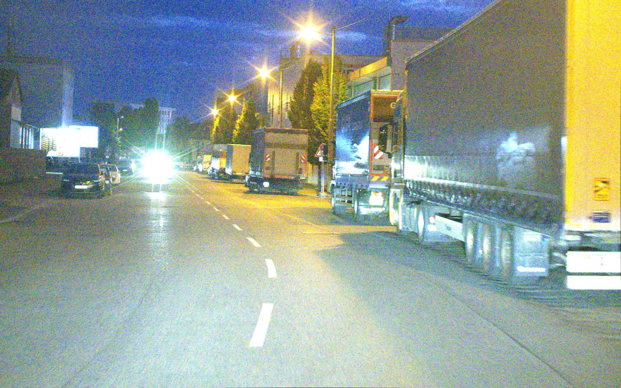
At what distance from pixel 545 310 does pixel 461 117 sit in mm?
7426

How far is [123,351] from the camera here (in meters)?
9.35

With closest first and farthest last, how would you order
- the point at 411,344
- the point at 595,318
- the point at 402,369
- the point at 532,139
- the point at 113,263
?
the point at 402,369, the point at 411,344, the point at 595,318, the point at 532,139, the point at 113,263

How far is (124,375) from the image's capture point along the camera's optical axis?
27.1 feet

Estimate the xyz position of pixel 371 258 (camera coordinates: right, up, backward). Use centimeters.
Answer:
(108, -116, -1895)

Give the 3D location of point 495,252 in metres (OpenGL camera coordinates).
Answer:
(2.83, -0.93, -16.75)

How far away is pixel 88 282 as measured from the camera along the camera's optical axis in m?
14.5

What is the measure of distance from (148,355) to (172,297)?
3.93 meters

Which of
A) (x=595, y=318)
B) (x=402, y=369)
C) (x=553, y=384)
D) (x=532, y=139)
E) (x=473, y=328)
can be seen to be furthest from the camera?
(x=532, y=139)

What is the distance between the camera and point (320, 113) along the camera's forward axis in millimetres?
77949

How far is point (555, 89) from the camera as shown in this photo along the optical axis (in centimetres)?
1226

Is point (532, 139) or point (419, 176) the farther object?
point (419, 176)

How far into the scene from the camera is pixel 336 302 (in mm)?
12806

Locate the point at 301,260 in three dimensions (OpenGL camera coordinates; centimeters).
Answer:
(-11, -115, -1822)

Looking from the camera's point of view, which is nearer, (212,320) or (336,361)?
(336,361)

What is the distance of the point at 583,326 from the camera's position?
1109 centimetres

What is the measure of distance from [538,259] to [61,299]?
6148 mm

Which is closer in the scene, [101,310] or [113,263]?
[101,310]

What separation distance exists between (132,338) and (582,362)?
3945 millimetres

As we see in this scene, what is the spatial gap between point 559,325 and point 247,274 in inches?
232

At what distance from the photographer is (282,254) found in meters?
19.2

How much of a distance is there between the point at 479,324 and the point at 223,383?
392 centimetres

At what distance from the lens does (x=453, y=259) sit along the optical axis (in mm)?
19048
